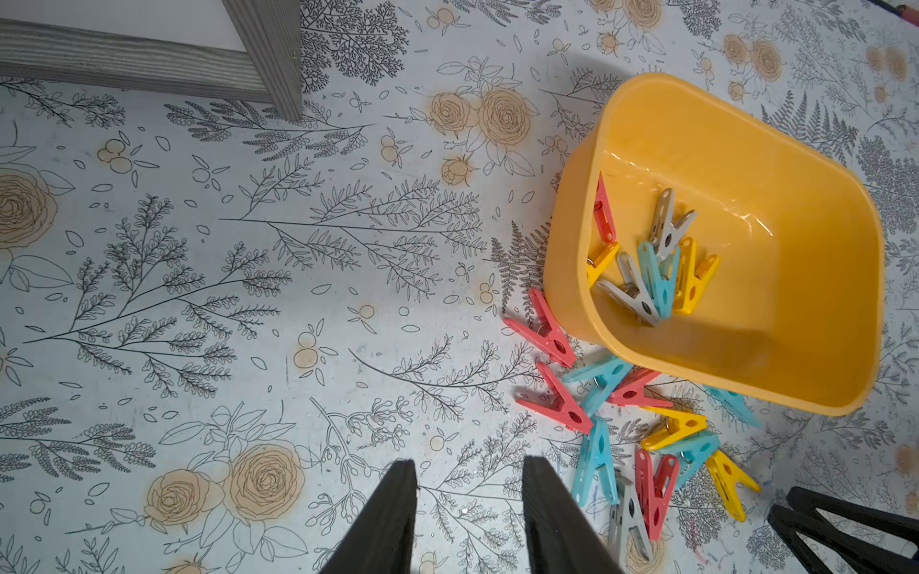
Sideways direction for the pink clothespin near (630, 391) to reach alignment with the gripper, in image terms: left.
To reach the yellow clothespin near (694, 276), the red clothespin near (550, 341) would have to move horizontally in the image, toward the right.
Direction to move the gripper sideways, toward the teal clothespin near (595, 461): right.
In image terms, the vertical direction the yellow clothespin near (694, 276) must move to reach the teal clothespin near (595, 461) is down.
